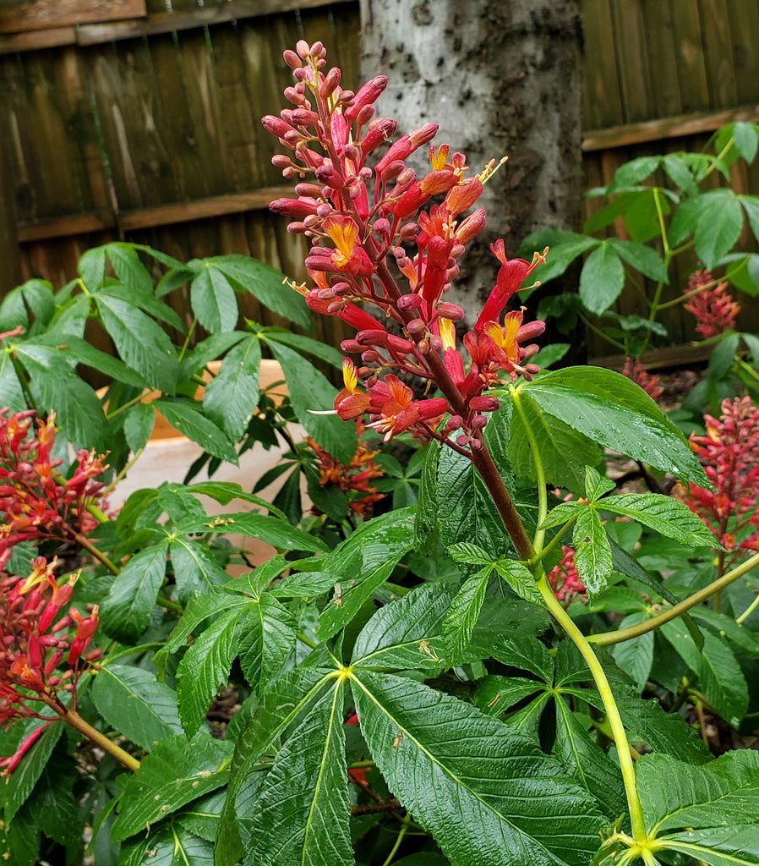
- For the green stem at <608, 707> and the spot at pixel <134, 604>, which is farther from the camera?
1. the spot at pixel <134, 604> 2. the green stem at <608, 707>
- 1. the spot at pixel <134, 604>
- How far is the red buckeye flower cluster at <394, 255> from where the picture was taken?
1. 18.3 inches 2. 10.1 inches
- 1. 18.3 inches
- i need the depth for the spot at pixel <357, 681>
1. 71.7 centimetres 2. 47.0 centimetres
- 2. 47.0 centimetres
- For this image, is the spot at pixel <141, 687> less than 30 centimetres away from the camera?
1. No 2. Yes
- 1. No
